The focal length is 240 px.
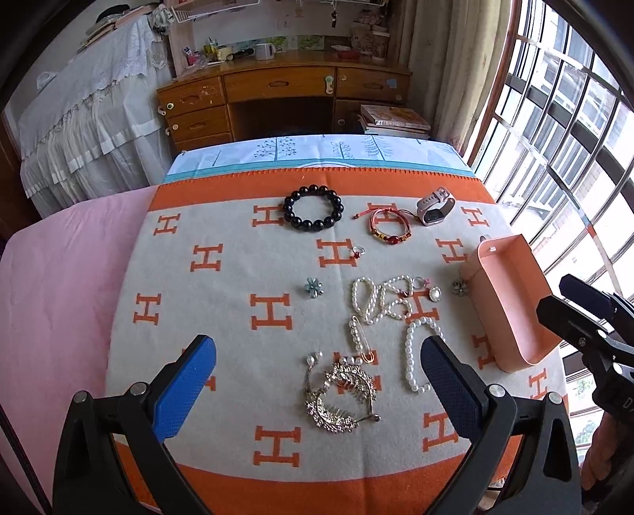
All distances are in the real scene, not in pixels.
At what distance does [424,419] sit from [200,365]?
0.230 metres

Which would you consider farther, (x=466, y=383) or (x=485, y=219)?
(x=485, y=219)

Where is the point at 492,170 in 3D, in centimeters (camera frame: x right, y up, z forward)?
(71.4, 39.5, 73.2)

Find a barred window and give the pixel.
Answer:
(563, 139)

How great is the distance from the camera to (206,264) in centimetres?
30.1

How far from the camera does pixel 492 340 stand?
0.234m

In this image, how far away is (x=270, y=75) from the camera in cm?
78.8

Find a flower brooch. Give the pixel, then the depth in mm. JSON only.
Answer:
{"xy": [313, 287], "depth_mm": 273}

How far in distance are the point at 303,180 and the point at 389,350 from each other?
290mm

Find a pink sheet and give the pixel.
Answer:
(60, 297)

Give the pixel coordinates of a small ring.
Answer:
(358, 250)

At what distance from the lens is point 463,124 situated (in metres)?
0.569

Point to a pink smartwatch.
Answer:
(435, 206)

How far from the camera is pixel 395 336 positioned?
25.3 centimetres

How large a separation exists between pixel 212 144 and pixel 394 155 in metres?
1.008

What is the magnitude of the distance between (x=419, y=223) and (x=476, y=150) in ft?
2.697

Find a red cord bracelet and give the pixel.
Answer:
(390, 226)

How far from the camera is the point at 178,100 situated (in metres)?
0.805

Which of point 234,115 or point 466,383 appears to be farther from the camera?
point 234,115

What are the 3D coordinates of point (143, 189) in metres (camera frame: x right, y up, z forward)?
(-0.530, 0.243, 0.586)

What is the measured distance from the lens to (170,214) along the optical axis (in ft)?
1.155

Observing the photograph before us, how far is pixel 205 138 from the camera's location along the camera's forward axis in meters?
1.014

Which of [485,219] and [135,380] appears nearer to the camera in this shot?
[135,380]
